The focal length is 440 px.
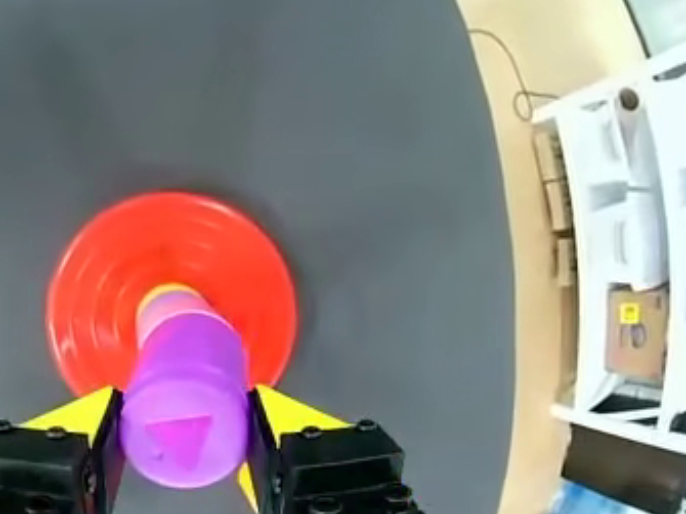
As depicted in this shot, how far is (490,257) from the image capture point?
39.3 centimetres

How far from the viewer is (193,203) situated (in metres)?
0.269

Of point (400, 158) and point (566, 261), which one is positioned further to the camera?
point (566, 261)

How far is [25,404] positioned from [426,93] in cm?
41.7

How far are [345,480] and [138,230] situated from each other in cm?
22.6

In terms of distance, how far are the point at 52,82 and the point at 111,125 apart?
6.1 centimetres

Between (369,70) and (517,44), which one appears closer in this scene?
(369,70)

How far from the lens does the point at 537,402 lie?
1.426m

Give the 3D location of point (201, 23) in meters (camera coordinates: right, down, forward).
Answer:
(-0.100, -0.185, 0.292)

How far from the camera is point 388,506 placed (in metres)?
0.073

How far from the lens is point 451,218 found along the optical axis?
375 millimetres

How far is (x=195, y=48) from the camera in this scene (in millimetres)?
290

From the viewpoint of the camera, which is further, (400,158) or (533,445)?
(533,445)

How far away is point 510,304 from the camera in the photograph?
404 millimetres

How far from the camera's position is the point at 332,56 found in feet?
1.104

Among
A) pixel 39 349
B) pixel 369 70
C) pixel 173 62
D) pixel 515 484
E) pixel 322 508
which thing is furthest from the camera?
pixel 515 484

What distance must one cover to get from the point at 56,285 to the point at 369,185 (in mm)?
243

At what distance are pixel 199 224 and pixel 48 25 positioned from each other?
205 mm

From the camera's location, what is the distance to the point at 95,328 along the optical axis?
0.238 meters

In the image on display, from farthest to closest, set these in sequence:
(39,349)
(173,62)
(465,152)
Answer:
1. (465,152)
2. (173,62)
3. (39,349)

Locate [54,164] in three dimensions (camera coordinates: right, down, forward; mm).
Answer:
(-196, -65, 247)

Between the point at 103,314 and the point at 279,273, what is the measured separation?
0.120 metres

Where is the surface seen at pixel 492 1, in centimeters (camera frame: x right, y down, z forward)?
(66.3, -94.2, 141.1)
